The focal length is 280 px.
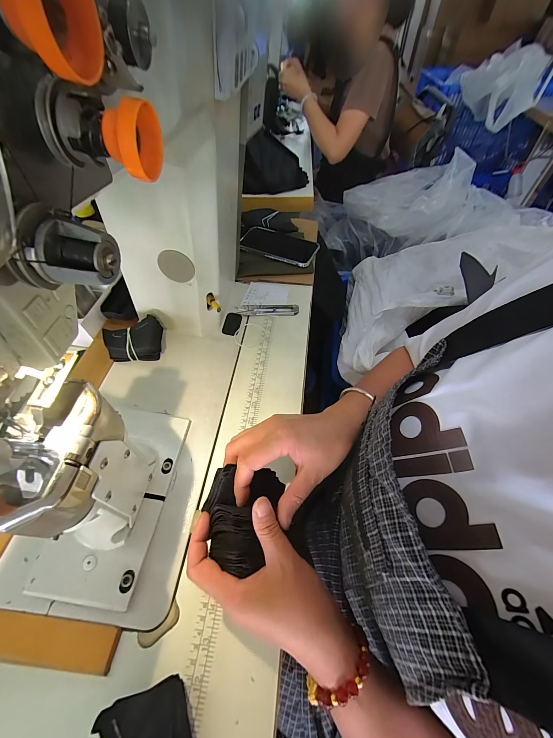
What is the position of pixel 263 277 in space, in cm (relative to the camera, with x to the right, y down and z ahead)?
(-2.8, -18.6, 56.2)

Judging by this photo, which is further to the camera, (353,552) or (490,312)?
(353,552)

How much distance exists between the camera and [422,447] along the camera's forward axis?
0.217m

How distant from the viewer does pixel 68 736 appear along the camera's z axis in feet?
0.760

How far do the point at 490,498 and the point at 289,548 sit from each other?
5.78 inches

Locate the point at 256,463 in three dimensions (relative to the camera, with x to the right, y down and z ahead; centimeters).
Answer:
(-1.9, 8.5, 25.3)

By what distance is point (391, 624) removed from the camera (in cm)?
18.7

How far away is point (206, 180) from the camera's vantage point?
0.963 ft

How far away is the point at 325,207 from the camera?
3.510 feet

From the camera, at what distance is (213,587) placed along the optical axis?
220 mm

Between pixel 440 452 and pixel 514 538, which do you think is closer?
pixel 514 538

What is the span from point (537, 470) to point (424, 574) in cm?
8.7

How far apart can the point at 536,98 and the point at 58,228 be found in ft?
7.174

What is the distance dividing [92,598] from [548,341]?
0.443m

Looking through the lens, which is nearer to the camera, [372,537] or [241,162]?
[372,537]

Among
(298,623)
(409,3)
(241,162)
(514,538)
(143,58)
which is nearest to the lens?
(143,58)

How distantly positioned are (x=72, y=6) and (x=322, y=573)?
49.6 centimetres

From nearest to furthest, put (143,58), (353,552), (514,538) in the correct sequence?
(143,58)
(514,538)
(353,552)

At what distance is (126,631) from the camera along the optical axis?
0.879ft

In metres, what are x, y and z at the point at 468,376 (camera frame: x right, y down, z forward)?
(0.146, 0.006, 0.214)

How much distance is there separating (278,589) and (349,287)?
709 millimetres

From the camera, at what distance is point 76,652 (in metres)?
0.255

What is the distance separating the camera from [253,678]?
25.0cm
